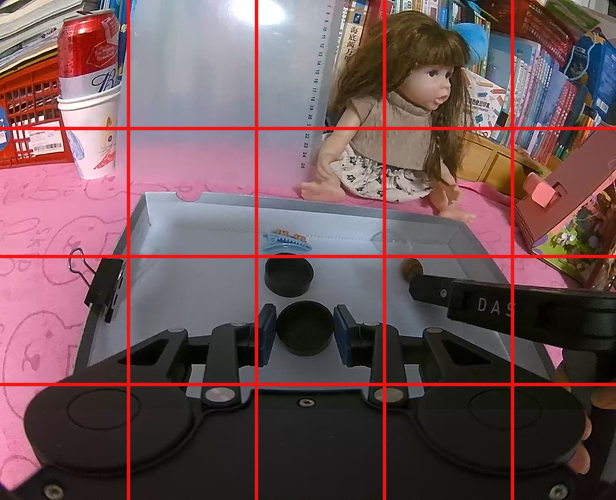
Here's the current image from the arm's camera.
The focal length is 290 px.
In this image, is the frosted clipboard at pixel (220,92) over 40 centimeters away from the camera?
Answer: No
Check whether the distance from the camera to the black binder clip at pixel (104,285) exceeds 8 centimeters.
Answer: Yes
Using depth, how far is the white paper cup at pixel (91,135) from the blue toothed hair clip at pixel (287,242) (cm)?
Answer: Approx. 23 centimeters
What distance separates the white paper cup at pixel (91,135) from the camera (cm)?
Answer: Approx. 22 centimeters
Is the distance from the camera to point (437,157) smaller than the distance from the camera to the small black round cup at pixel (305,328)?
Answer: No
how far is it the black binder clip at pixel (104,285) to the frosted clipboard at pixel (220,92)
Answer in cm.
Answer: Approx. 22 centimeters
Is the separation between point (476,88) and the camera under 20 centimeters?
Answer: No
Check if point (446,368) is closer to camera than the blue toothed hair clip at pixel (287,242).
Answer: Yes
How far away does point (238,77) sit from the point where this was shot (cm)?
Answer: Approx. 25 centimeters
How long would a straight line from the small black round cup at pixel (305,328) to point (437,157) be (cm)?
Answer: Approx. 27 centimeters
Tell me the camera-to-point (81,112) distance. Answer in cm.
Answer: Approx. 19 centimeters
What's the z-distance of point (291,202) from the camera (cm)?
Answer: Approx. 23 centimeters
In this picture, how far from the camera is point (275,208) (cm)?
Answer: Approx. 23 centimeters
